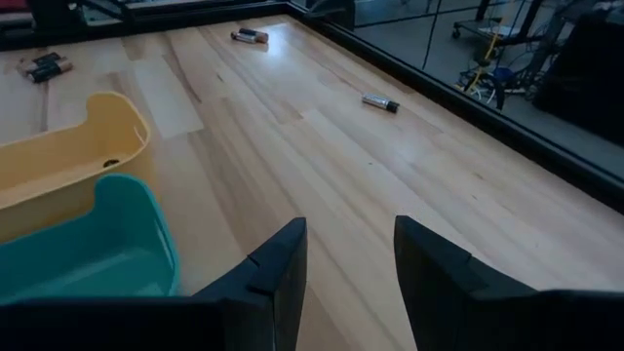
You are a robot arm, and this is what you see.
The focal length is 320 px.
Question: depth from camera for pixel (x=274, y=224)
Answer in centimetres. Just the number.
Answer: 23.4

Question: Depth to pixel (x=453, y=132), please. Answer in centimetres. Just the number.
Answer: 33.4

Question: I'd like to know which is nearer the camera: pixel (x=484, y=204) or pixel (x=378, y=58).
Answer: pixel (x=484, y=204)

